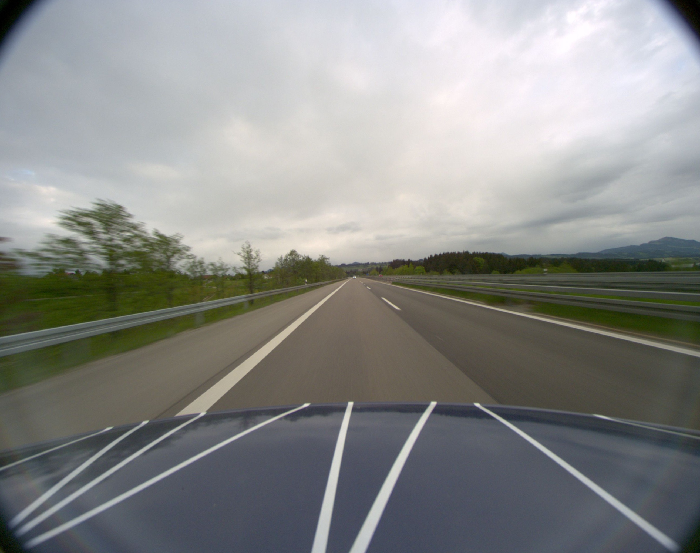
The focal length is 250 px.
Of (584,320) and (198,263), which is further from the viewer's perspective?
(198,263)

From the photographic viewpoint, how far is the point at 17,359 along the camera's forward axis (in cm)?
400

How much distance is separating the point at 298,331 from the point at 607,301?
872cm

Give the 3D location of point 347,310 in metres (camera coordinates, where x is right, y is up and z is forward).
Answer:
(-0.19, -1.50, 11.75)

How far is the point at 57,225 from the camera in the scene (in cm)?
1320

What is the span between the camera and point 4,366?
384cm

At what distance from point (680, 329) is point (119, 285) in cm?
2263

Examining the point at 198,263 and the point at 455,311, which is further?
the point at 198,263

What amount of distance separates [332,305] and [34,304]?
15.2 m

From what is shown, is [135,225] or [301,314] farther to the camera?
[135,225]

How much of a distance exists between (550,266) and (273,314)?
4194 cm

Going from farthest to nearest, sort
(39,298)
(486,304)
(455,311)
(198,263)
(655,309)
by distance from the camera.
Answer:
(198,263), (39,298), (486,304), (455,311), (655,309)

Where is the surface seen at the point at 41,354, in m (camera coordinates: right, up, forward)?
(-5.42, -1.32, 4.30)

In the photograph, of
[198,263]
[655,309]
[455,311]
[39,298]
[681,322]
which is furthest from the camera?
[198,263]

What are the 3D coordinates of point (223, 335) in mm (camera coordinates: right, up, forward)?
(-3896, -1714, 7498)

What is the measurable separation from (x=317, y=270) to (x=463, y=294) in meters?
59.3

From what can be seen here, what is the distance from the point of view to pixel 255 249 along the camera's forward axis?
31641mm

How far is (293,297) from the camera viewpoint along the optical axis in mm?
21189

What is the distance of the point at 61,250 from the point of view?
500 inches

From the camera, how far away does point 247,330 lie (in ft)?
26.4

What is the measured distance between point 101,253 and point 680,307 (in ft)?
77.1

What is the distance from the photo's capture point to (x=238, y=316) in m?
11.0

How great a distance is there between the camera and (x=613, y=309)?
628cm
